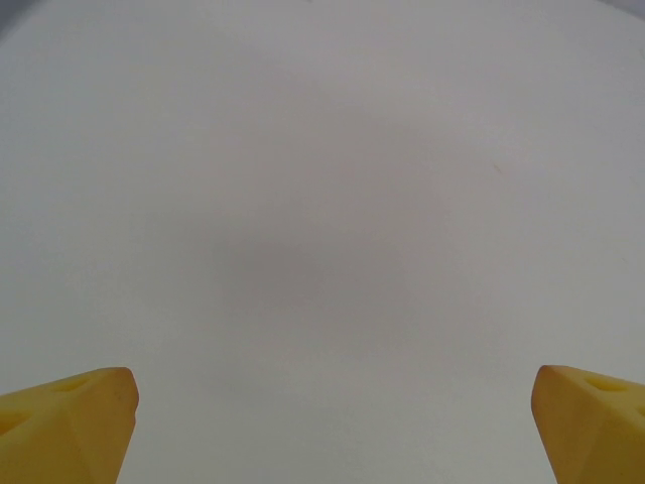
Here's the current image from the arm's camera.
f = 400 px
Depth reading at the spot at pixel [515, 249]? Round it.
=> Looks like 10 inches.
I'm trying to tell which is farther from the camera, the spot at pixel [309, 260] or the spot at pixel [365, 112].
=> That would be the spot at pixel [365, 112].
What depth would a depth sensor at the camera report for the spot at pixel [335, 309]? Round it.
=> The camera is 8 inches from the spot at pixel [335, 309].
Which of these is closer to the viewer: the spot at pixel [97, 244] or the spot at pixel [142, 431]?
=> The spot at pixel [142, 431] is closer.
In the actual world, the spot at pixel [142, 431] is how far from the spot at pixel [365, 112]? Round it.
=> Roughly 9 inches in a straight line.
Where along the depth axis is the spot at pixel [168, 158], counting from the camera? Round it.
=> The spot at pixel [168, 158] sits about 9 inches away.
